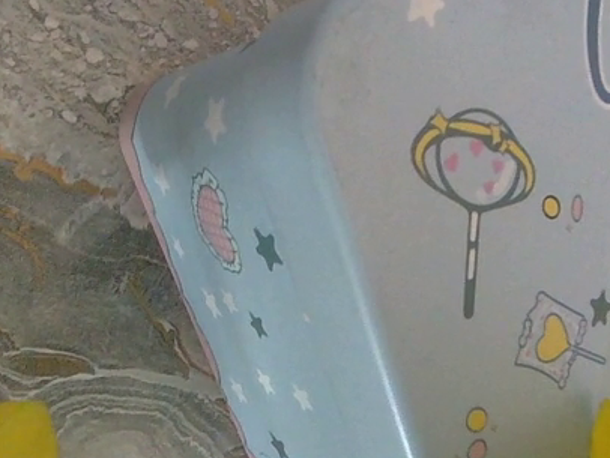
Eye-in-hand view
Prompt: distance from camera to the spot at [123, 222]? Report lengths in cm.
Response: Approximately 12.4 centimetres.

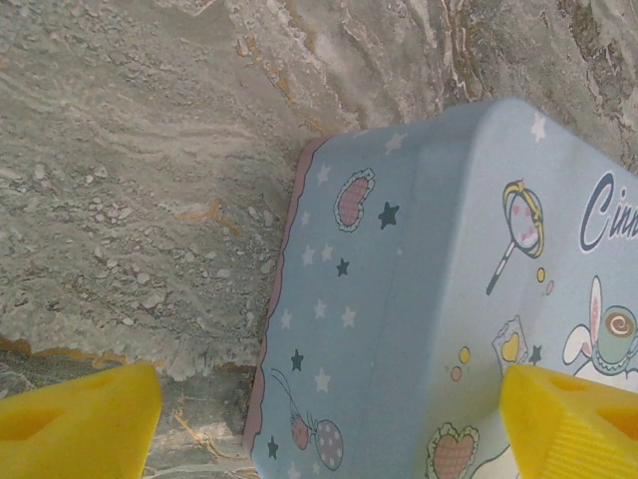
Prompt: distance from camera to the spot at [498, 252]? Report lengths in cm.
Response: Approximately 8.5 centimetres.

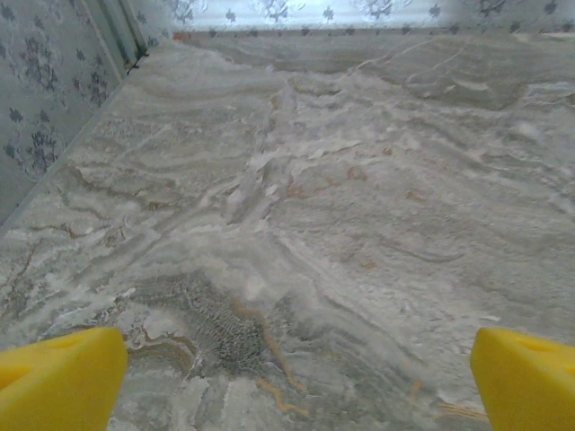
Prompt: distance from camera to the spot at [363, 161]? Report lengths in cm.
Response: Approximately 25.9 centimetres.

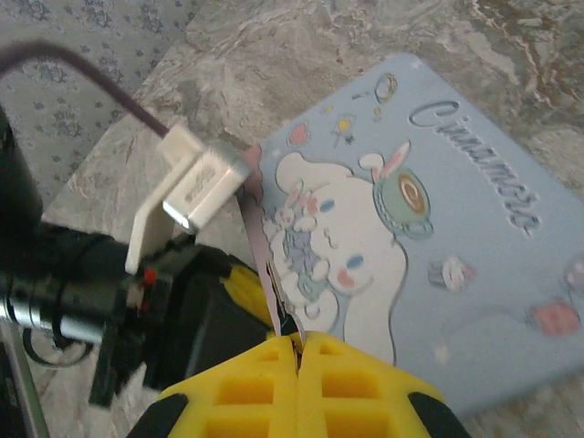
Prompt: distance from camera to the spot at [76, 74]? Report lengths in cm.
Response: Approximately 57.3 centimetres.

